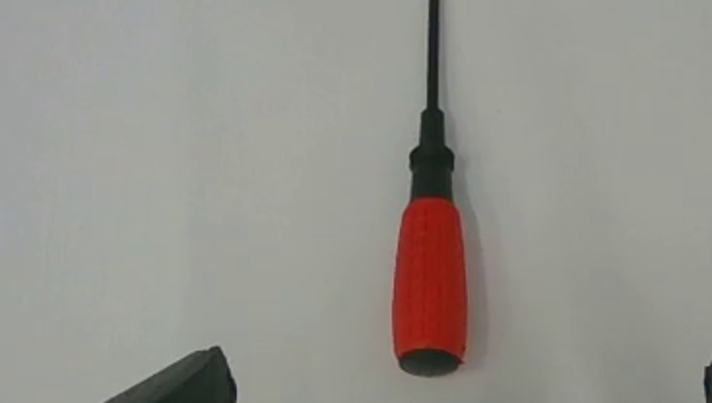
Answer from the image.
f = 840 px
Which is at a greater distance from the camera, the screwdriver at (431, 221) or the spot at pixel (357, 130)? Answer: The farther one is the spot at pixel (357, 130).
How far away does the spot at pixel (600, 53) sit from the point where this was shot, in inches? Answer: I'd estimate 12.1 inches.
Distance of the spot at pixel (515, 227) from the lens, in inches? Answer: Somewhere near 11.0 inches.
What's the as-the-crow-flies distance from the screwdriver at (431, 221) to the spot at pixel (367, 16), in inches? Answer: They're about 4.3 inches apart.
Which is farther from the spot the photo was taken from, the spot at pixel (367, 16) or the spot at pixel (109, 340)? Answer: Farther: the spot at pixel (367, 16)
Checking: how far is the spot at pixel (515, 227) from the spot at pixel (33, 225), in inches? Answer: Best guess: 6.8 inches.
